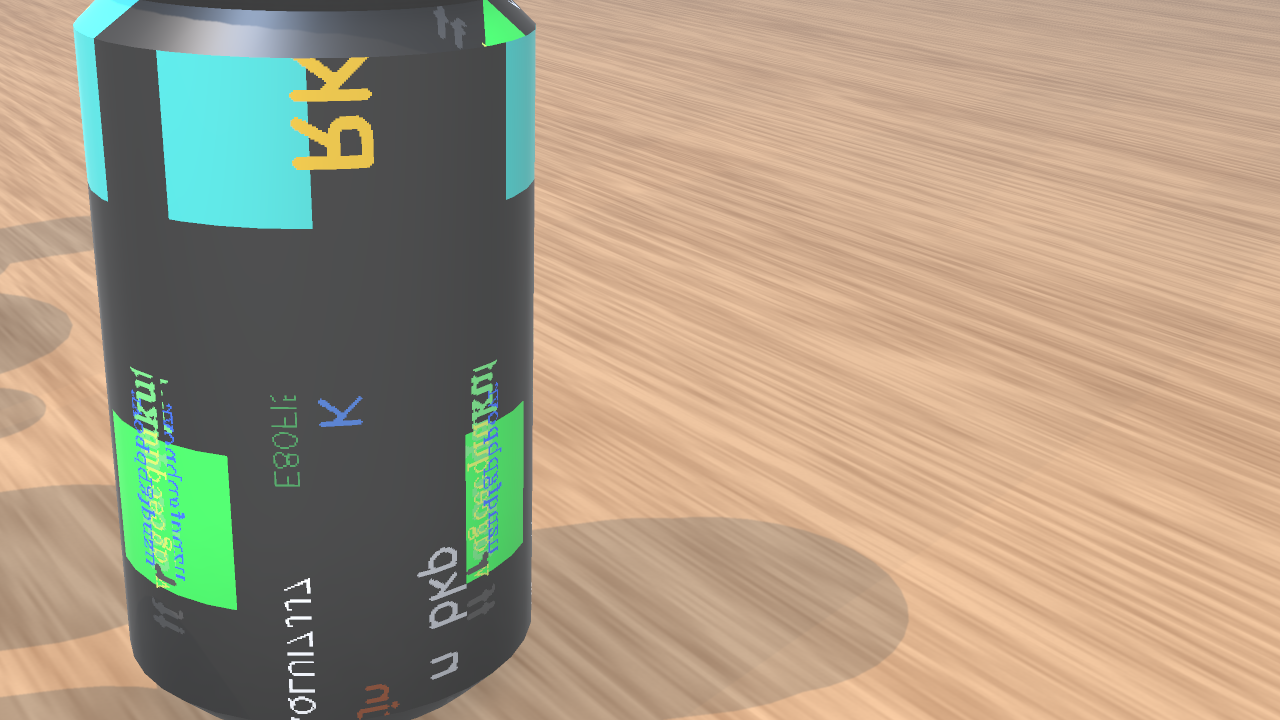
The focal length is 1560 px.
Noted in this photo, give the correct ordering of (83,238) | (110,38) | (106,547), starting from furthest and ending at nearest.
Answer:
(83,238) > (106,547) > (110,38)

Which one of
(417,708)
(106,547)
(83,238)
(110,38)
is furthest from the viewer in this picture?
(83,238)

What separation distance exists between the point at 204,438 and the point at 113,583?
76 mm

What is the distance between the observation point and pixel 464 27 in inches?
7.98

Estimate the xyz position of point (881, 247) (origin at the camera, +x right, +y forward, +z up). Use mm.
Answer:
(75, 488, 35)

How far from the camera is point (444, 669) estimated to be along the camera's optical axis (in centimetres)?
22.8

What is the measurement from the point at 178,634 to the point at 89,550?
2.69 inches

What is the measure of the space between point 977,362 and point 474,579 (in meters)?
0.199

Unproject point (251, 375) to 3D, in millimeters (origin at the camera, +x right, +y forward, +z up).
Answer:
(-51, 204, -2)

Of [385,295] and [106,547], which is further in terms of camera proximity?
[106,547]

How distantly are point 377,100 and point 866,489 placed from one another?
15.7 centimetres

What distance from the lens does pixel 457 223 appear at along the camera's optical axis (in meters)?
0.207

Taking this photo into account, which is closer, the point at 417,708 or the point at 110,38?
the point at 110,38

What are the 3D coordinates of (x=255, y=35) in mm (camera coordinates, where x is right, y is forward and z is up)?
(-47, 191, 40)

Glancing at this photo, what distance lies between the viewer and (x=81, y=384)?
1.177ft

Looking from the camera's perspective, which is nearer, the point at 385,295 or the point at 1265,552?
the point at 385,295

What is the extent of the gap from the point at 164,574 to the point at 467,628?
44mm

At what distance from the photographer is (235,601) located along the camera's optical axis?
217mm

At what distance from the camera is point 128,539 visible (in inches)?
8.98

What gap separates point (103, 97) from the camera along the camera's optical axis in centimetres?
20.1

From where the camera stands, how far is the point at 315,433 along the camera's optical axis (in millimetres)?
207

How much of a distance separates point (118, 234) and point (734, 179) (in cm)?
37.8

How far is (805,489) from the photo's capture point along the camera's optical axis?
317 mm
